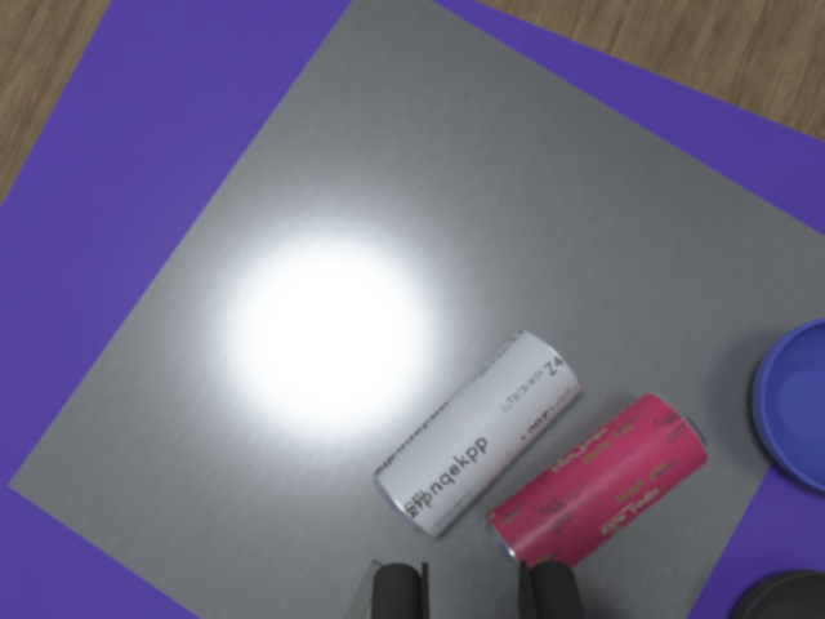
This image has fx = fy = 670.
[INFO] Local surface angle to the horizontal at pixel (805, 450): 31 deg
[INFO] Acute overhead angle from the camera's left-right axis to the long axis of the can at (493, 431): 44 deg
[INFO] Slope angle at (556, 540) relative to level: 5 deg
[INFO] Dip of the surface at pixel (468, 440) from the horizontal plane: 6 deg
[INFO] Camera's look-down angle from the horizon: 82 deg
